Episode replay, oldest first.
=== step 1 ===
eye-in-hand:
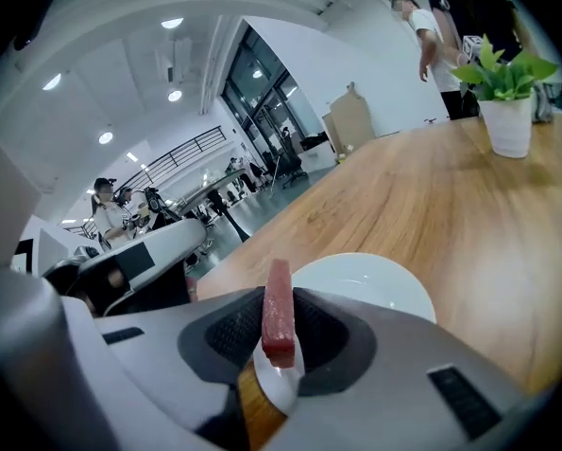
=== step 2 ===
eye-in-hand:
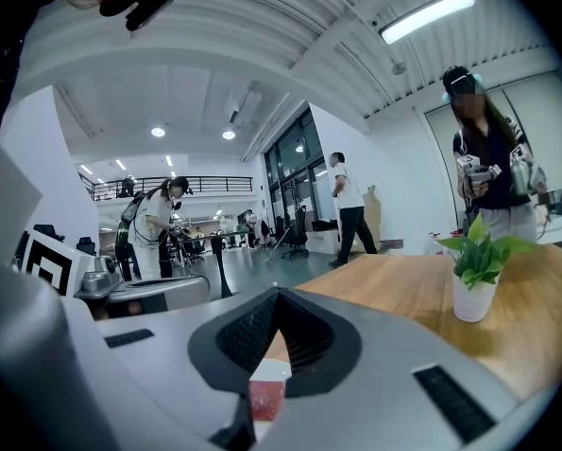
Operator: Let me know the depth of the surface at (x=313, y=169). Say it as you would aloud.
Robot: Fourteen feet.
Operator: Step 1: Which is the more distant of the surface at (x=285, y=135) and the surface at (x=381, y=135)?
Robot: The surface at (x=285, y=135).
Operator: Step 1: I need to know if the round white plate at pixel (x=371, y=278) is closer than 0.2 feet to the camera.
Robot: No.
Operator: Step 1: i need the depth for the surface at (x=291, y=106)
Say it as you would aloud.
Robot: Eleven feet.
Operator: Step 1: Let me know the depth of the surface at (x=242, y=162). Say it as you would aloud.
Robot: Eighteen feet.
